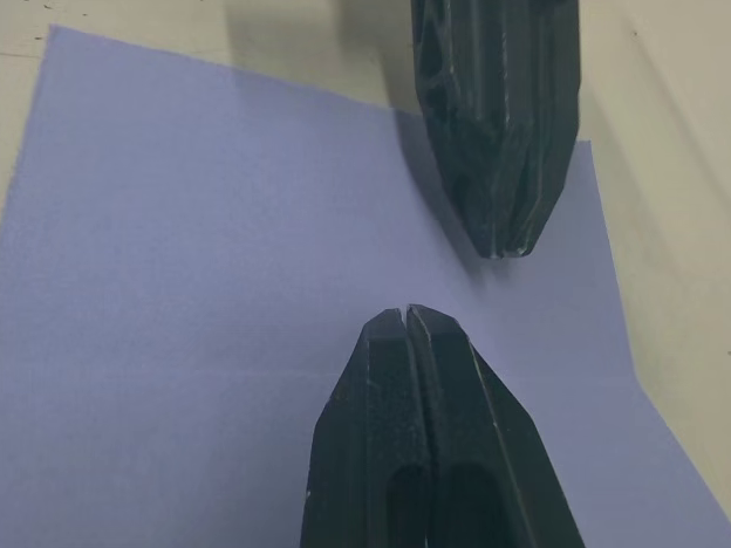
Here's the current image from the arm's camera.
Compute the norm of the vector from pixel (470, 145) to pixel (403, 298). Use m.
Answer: 0.036
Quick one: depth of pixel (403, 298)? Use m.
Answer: 0.106
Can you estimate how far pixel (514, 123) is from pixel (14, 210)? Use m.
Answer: 0.099
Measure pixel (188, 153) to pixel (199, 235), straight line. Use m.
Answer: 0.020
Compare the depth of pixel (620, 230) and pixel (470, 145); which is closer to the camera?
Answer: pixel (470, 145)
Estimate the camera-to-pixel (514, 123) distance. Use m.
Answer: 0.094
